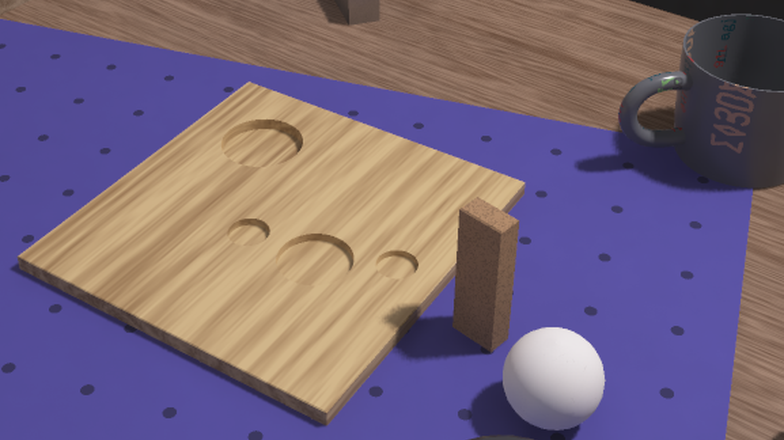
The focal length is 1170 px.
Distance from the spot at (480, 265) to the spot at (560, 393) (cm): 7
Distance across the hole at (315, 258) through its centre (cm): 4
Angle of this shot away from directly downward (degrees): 50
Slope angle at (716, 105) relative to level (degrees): 88
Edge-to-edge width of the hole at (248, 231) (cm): 2
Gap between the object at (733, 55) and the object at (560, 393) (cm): 16
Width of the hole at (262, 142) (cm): 5
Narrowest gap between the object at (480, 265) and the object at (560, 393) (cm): 2
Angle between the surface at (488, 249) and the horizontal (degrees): 90
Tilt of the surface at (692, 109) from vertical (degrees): 3
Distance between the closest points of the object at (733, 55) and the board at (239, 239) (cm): 6
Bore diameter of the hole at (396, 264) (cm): 2
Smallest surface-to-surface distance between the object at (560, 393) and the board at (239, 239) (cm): 6
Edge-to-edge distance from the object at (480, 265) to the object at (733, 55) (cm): 14
